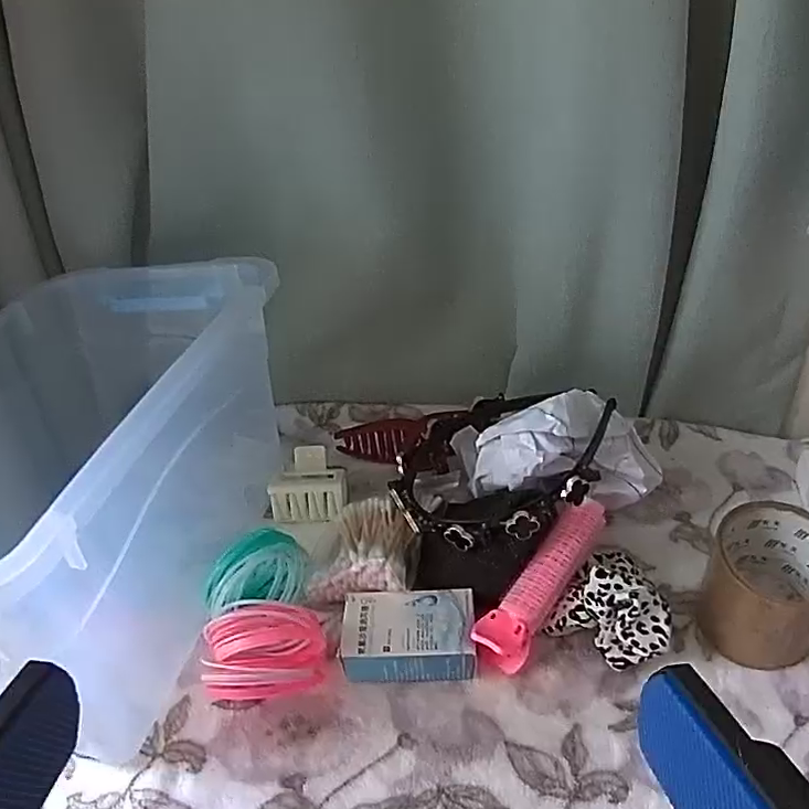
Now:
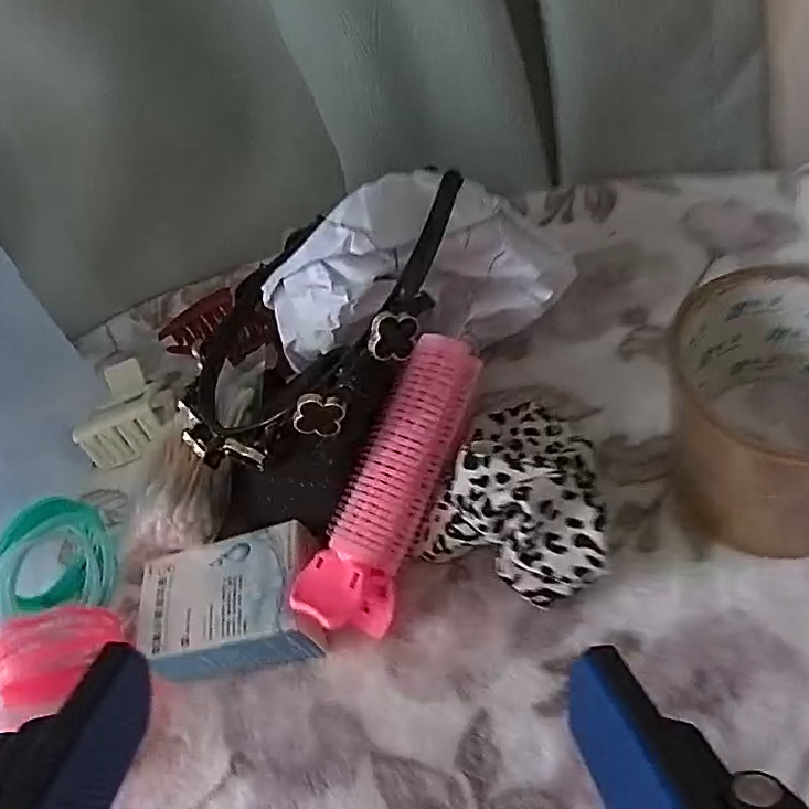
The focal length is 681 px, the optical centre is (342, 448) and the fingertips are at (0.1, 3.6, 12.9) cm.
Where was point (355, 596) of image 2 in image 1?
[518, 639]
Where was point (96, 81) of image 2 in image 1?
[380, 230]
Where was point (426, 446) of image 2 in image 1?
[570, 560]
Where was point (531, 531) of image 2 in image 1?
[633, 617]
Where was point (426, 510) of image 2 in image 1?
[558, 600]
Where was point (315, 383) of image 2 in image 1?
[521, 505]
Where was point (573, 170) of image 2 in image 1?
[657, 407]
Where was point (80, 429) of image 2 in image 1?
[273, 486]
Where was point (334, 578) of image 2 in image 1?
[505, 627]
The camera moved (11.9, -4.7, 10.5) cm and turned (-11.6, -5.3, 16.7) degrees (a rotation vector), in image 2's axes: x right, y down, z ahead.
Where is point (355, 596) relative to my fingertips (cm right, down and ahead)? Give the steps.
Match in image 1: (518, 639)
Lens distortion: small
Without the rotation = (518, 639) rotated by (11.6, 5.3, -16.7) degrees = (609, 435)
Shift in x = 609 - 355 = 254 px
Pixels from centre = 609 - 342 = 267 px
Depth = (focal length * move right - pixels from centre * move ahead) / shift = (681 * 11.9 - 267 * 10.5) / 254 = (8103.9 - 2803.5) / 254 = 5300.4 / 254 = 20.9 cm
Right of the camera = (x - centre x) * depth / focal length = (355 - 342) * 20.9 / 681 = 0.4 cm
Down from the camera = (y - centre y) * depth / focal length = (596 - 448) * 20.9 / 681 = 4.5 cm
Offset = (right, down, depth) - fingertips = (0.4, 4.5, 20.9) - (0.1, 3.6, 12.9) = (0.3, 0.9, 8.0) cm
Between the fingers? no
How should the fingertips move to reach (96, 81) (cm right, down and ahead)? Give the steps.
Match in image 1: (380, 230)
Lens distortion: too large to triangulate
Depth ~ 24.9 cm
Right of the camera ~ -10.6 cm
Down from the camera ~ -15.9 cm
Offset = (right, down, depth) - fingertips = (-10.6, -15.9, 24.9) - (0.1, 3.6, 12.9) = (-10.7, -19.5, 12.0) cm
Between the fingers? no
